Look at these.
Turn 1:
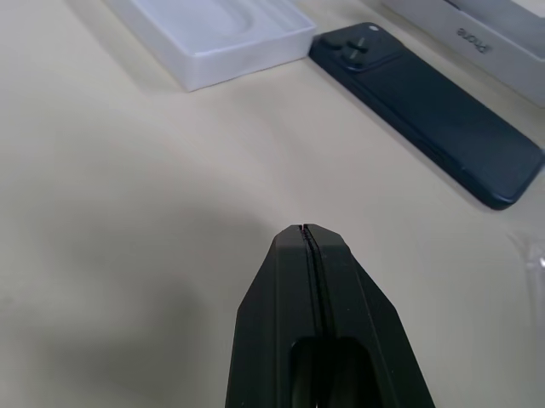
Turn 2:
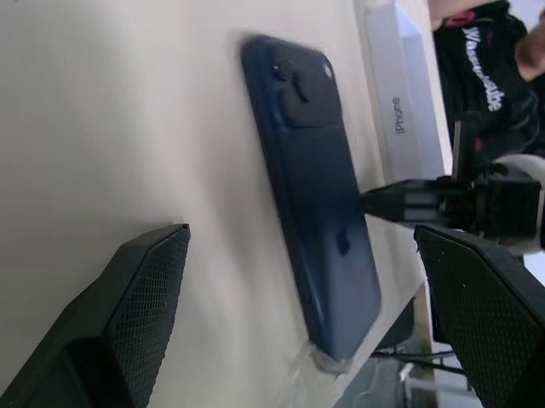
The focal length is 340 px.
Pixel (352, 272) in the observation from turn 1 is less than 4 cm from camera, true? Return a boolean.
False
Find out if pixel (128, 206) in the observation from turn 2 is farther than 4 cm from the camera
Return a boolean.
True
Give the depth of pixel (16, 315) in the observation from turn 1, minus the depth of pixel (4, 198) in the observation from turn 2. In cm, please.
3.1
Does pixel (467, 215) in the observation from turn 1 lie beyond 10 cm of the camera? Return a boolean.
True
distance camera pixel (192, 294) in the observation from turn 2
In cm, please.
10.5
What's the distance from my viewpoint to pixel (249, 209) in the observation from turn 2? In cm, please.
13.2
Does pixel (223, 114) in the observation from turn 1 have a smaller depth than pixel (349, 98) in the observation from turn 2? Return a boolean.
True
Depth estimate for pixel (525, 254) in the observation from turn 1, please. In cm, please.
16.9
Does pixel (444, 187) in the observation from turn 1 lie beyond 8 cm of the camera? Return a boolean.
True
